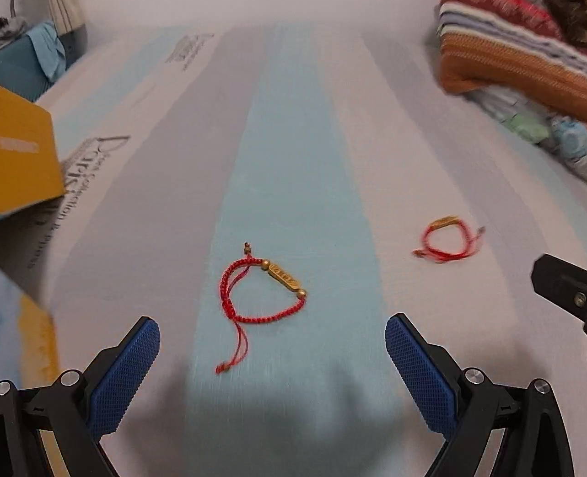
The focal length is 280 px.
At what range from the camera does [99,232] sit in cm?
23.9

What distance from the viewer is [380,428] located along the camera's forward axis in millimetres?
152

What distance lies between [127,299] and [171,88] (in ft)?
1.580

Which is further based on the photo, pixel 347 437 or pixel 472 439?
pixel 347 437

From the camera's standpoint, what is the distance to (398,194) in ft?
1.005

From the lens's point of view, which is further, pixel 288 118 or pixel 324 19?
pixel 324 19

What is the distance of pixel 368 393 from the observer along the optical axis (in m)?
0.168

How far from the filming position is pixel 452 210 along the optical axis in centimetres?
29.7

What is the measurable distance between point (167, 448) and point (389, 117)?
0.534 m

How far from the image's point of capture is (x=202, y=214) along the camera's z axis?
0.865 feet

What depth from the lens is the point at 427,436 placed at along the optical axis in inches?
5.76

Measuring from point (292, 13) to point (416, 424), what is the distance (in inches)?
43.46

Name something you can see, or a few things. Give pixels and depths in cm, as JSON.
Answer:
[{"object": "gold bar bead", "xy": [283, 276], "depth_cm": 22.0}]

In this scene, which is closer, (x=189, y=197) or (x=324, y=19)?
(x=189, y=197)

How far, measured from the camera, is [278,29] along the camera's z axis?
74.2 cm

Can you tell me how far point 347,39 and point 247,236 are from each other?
82.2cm

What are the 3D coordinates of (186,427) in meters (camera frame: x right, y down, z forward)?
(-0.067, 0.123, 0.143)

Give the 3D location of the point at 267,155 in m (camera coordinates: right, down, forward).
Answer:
(-0.031, -0.102, 0.337)
